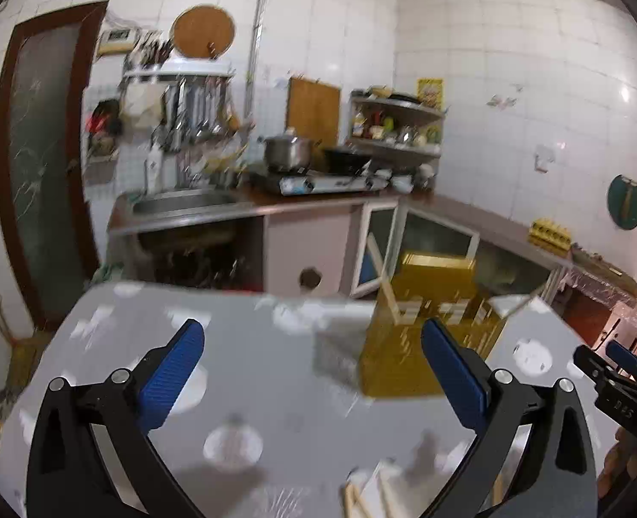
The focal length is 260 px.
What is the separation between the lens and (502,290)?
1184mm

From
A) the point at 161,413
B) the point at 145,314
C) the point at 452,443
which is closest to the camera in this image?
the point at 161,413

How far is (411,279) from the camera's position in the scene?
0.306 m

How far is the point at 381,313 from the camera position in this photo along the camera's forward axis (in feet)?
0.945

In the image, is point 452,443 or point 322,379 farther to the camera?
point 322,379

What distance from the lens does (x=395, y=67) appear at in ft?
6.039

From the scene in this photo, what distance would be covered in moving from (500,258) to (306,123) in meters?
1.424

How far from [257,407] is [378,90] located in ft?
6.299

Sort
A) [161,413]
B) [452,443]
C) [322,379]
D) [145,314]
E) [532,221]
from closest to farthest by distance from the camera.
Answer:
[161,413]
[452,443]
[322,379]
[145,314]
[532,221]

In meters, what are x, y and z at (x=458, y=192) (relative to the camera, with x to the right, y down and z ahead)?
(1.072, -0.493, 1.769)

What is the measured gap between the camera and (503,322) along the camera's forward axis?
24.8 cm

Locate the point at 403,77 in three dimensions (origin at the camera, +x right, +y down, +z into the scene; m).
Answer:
(0.758, -1.567, 1.824)

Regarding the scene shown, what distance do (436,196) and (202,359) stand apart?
1850mm

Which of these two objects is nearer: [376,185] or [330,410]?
[330,410]

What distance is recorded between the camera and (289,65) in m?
1.329

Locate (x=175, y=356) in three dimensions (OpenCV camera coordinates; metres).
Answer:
(-0.053, 0.037, 0.083)

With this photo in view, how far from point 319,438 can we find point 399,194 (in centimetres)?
156.8

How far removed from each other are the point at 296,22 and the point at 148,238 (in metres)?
1.576

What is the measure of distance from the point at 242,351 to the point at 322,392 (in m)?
0.124

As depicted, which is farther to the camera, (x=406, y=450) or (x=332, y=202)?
(x=332, y=202)

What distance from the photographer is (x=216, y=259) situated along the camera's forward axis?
1434 mm

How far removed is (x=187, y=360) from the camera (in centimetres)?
9.2

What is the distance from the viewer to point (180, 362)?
0.086 metres
